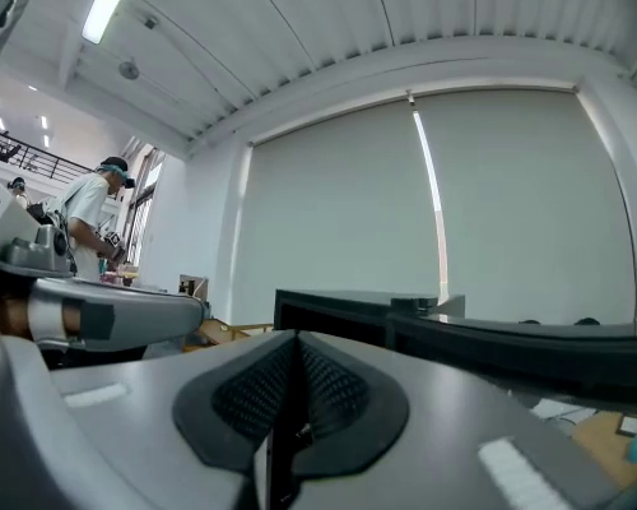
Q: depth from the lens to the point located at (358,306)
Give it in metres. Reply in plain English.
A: 0.31 m.
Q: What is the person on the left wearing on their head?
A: A dark cap
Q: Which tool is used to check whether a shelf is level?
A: A spirit level
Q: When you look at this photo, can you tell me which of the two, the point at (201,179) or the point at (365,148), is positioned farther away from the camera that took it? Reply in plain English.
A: The point at (201,179) is deeper.
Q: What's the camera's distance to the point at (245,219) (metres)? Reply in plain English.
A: I'd estimate 1.78 m.
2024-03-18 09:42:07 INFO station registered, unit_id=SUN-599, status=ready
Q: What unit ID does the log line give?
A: SUN-599
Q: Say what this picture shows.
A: A gripper with black, textured fingers is in the foreground of a bright room, with a person standing off to the left and large pale blinds behind.
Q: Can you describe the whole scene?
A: This is a wide-angle view from beside a gripper, looking up into a white, high-ceilinged room. Two big pale blinds cover the far side, and a dark, boxy object sits just beyond the gripper. On the left, someone in a white shirt is standing near a grey piece of equipment, with a railing higher up behind them.
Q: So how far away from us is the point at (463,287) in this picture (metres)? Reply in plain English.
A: I'd estimate 1.03 m.
